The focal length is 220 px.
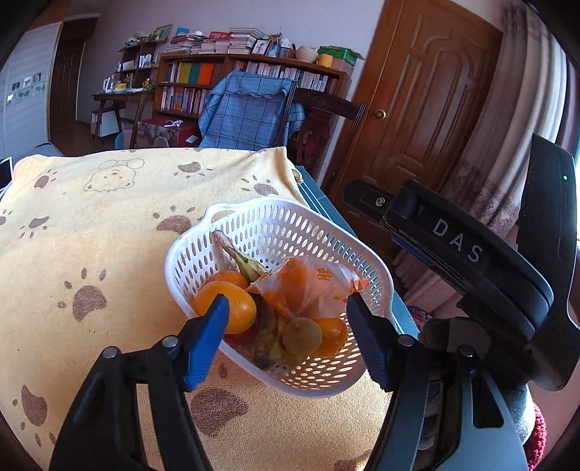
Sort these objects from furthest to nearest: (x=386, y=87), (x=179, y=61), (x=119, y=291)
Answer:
(x=179, y=61)
(x=386, y=87)
(x=119, y=291)

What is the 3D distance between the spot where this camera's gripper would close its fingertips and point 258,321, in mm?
46

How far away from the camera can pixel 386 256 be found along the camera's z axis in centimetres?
162.8

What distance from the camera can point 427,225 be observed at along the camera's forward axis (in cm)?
7.1

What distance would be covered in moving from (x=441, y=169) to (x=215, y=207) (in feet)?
5.04

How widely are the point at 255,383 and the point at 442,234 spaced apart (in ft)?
0.57

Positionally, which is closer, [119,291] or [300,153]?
[119,291]

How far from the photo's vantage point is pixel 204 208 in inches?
11.57

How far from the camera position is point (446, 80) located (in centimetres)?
86.9

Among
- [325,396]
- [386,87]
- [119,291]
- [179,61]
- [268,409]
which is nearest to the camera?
[325,396]

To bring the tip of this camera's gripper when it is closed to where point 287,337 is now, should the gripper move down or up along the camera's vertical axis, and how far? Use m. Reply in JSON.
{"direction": "down", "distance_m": 0.034}

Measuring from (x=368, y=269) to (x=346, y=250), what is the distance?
3.1 centimetres

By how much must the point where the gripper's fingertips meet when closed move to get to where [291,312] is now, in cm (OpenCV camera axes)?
(0.3, 2.0, 2.9)

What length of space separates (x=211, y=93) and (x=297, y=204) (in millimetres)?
1317

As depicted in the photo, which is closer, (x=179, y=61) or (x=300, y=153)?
(x=300, y=153)

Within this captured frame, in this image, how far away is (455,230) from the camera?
0.211 ft

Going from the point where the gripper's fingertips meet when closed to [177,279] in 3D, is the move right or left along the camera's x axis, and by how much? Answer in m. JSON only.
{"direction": "left", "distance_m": 0.081}

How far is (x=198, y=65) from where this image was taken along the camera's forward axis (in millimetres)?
1285

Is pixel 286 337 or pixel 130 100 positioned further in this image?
pixel 130 100

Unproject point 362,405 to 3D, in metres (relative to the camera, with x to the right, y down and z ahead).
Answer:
(0.070, 0.156, 0.159)

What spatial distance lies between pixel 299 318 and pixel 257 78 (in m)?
1.32

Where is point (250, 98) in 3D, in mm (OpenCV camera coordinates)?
(-216, -809, 1089)

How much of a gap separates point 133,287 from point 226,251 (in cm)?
10.8

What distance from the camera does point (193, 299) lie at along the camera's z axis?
0.16 metres

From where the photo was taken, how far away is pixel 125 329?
0.494 ft

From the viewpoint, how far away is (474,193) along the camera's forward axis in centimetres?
85.4

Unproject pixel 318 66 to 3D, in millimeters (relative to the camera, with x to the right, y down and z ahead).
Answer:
(170, -989, 984)
